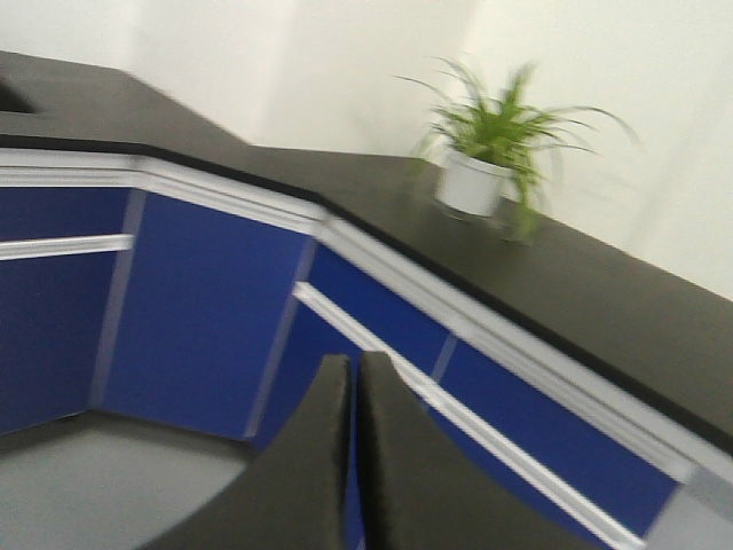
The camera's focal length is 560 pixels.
Question: Let me know the depth of the point at column 124, row 125. (Unit: feet) Use a full sentence.
Answer: The depth of the point at column 124, row 125 is 3.9 feet.

Question: I'm wondering how far the point at column 609, row 415 is from the point at column 654, row 518. (Unit: feet) Use a full sentence.
Answer: Taking depth into account, the point at column 654, row 518 and the point at column 609, row 415 are 0.5 feet apart.

Question: Depth reading at the point at column 175, row 57? (Unit: feet) Use a full sentence.
Answer: The point at column 175, row 57 has a depth from the camera of 5.2 feet.

Question: How far is the point at column 178, row 88 from the point at column 497, row 210? (Unit: feet) Use a full sentence.
Answer: The straight-line distance between the point at column 178, row 88 and the point at column 497, row 210 is 3.1 feet.

Question: Find out if the point at column 654, row 518 is farther than 5 feet from the camera
Return a boolean.
Answer: False

Question: how far away is the point at column 178, row 88 from the camera in this shot
(Unit: feet) Use a full sentence.
Answer: The range from the camera to the point at column 178, row 88 is 5.2 feet.

Question: The point at column 124, row 125 to the point at column 175, row 57, how far? (Unit: feet) Use a full sentence.
Answer: The point at column 175, row 57 lies at a distance from the point at column 124, row 125 of about 1.6 feet.

